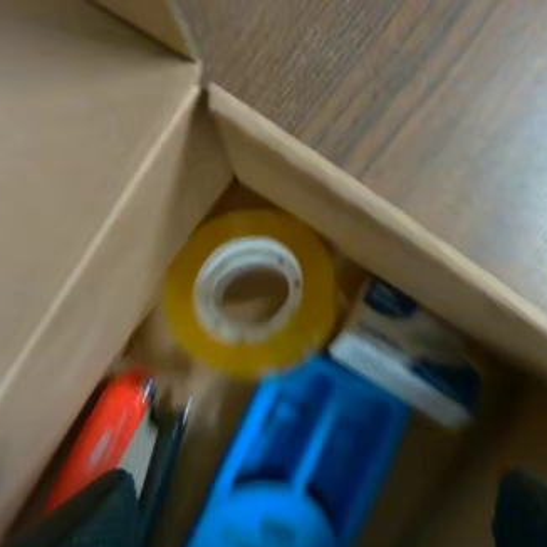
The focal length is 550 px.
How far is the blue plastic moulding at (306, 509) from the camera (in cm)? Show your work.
Actual span ≈ 5.3 cm
Edges: (222, 470), (357, 533)
Span in pixels = √((357 - 222)² + (533 - 470)²) = 149 px
Distance = focal length × actual span / span in pixels = 550 × 5.3 / 149 = 19.6 cm
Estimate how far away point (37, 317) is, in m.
0.103
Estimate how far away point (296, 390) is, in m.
0.190
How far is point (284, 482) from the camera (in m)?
0.189
